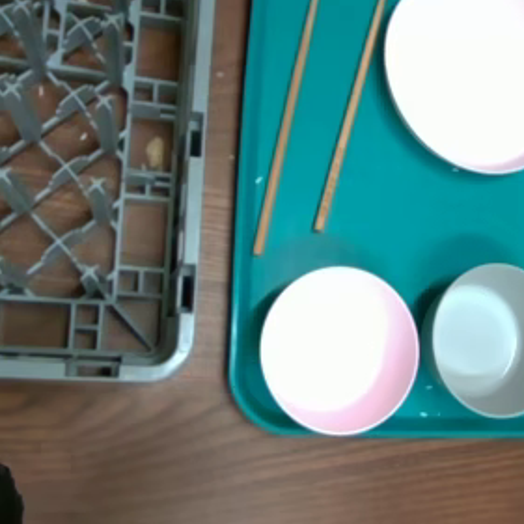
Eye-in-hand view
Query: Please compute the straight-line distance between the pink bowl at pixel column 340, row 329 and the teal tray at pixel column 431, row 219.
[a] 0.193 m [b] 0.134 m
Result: b
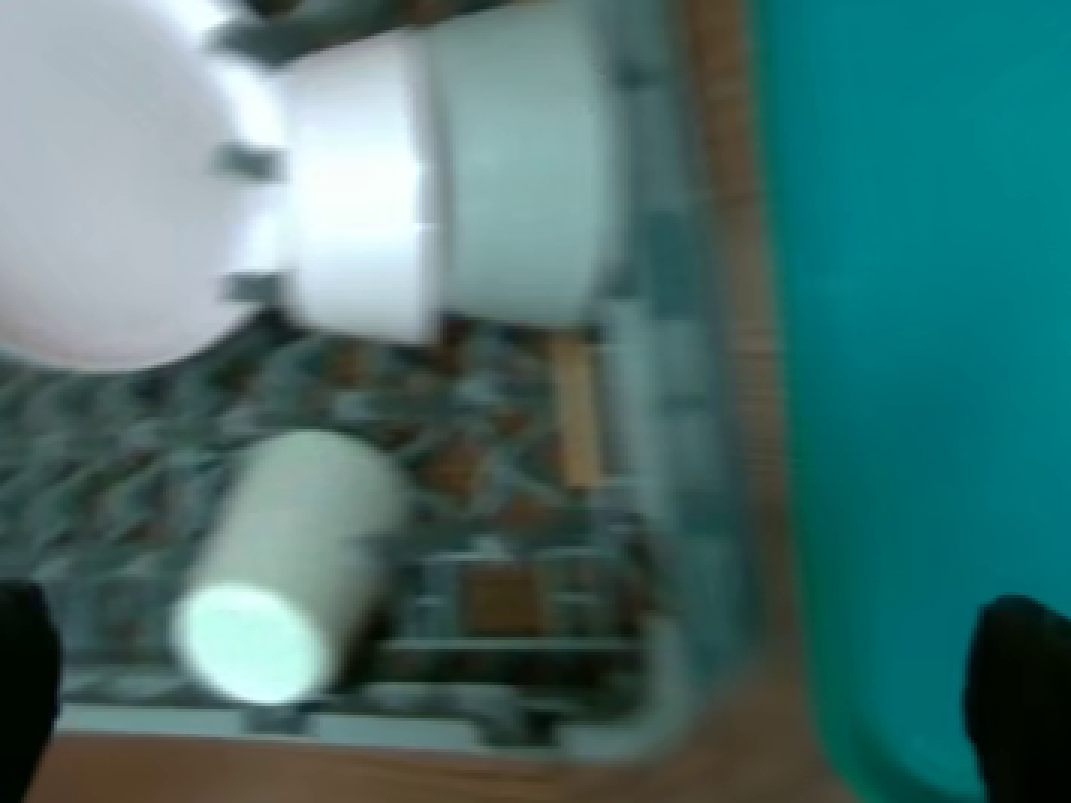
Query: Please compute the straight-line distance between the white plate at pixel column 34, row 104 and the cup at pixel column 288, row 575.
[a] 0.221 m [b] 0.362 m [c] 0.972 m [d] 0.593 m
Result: a
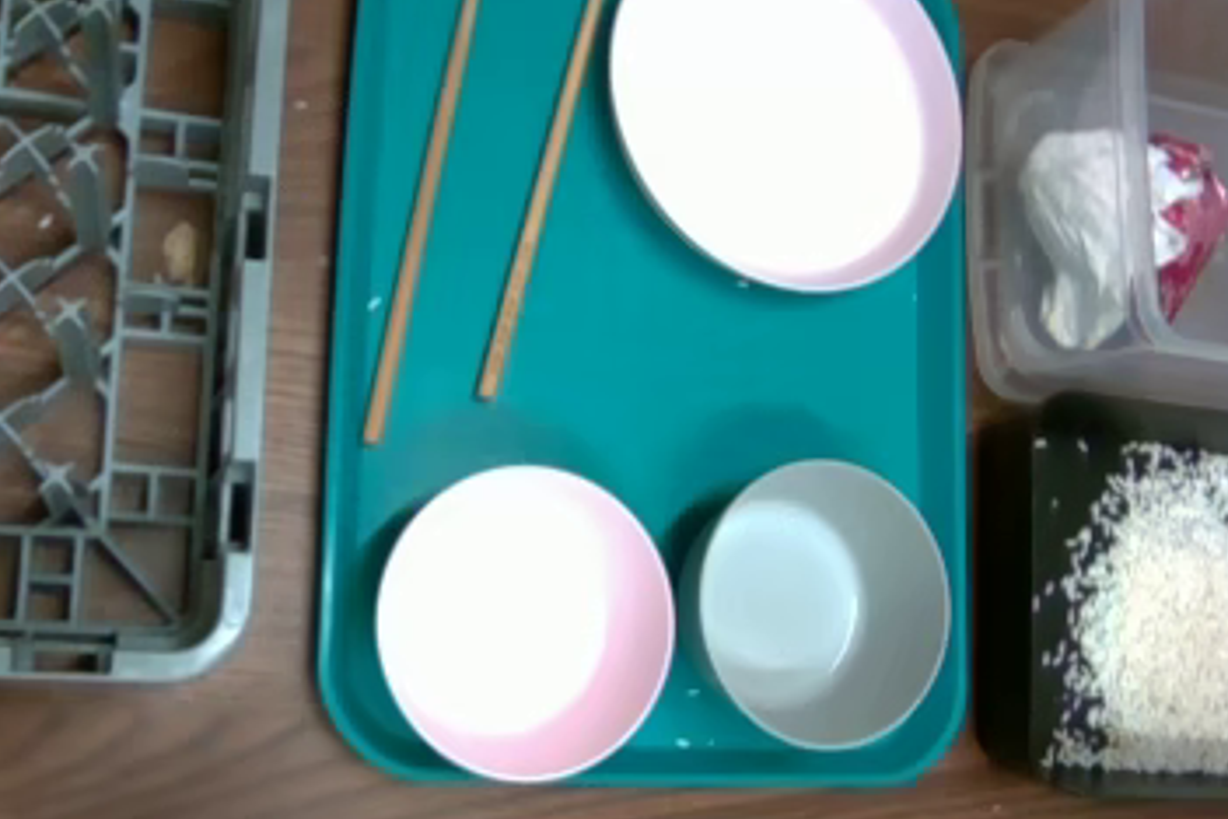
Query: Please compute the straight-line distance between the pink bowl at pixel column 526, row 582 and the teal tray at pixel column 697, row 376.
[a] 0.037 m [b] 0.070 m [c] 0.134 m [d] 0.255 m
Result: c
